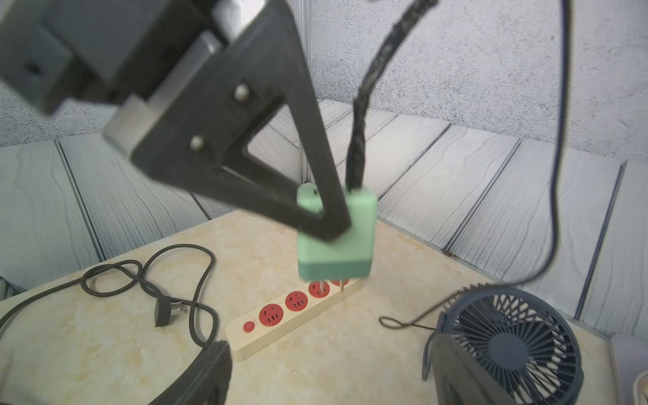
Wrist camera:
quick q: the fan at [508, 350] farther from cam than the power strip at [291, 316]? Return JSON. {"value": false}
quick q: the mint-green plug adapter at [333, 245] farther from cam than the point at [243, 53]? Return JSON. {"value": true}
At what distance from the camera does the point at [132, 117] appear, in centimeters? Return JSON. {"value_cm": 6.8}
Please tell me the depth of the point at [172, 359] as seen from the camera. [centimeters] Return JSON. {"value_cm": 31.6}
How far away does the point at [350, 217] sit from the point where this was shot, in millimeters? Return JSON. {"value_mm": 107}
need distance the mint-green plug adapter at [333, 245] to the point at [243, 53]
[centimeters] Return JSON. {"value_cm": 8.0}
